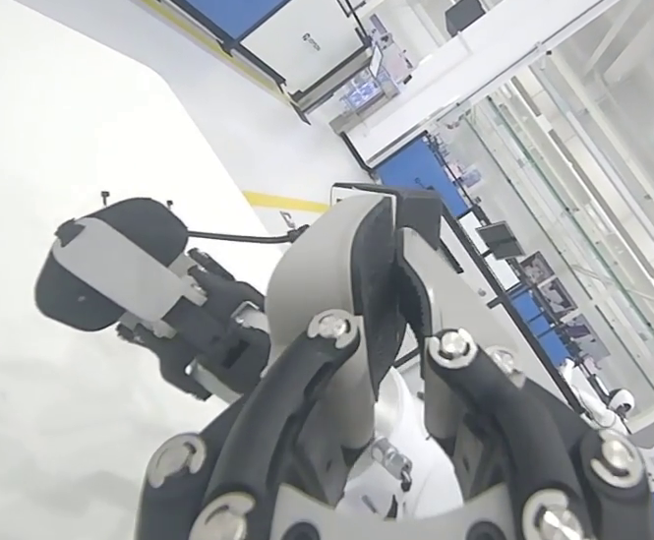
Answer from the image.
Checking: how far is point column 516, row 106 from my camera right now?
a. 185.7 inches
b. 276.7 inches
a. 185.7 inches
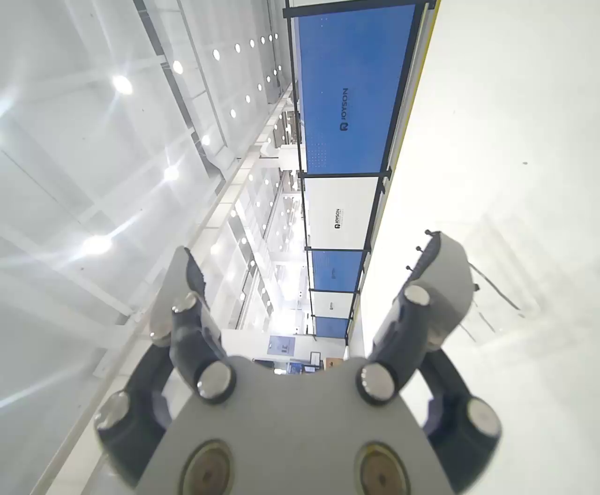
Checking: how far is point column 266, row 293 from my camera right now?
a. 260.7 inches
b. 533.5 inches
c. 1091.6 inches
a. 260.7 inches
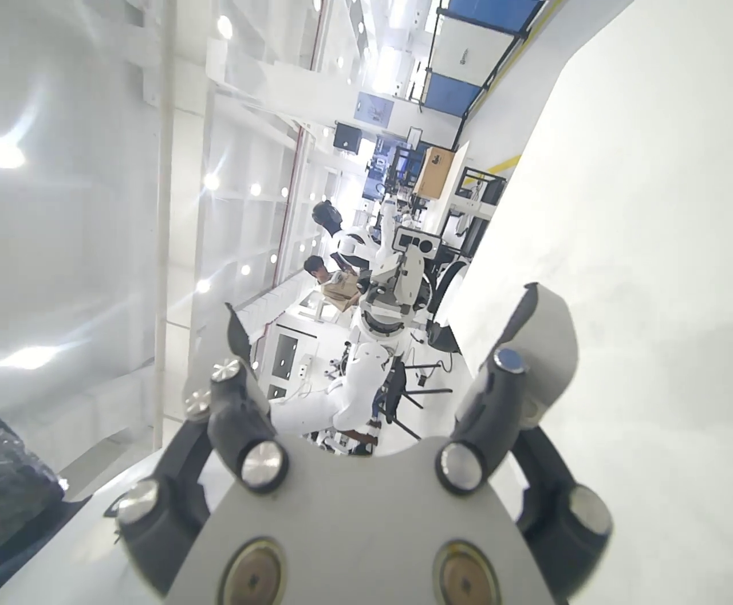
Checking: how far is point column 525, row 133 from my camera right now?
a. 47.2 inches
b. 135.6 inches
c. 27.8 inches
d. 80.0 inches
d. 80.0 inches
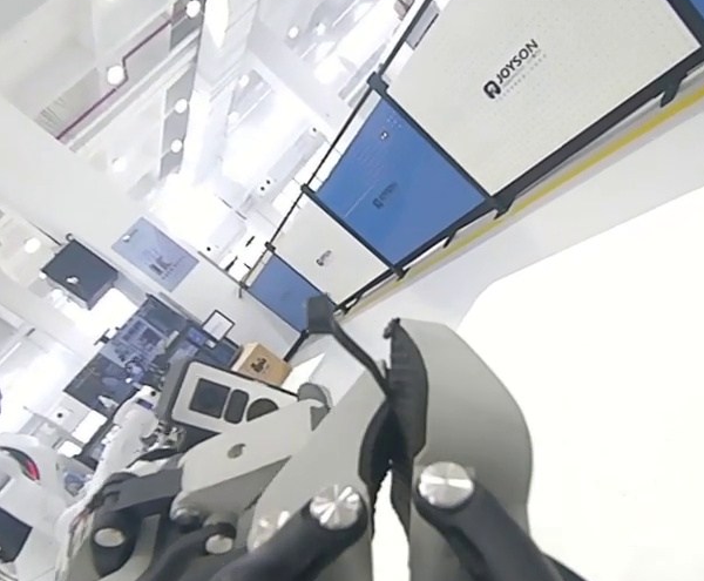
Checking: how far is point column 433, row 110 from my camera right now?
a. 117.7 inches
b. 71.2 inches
a. 117.7 inches
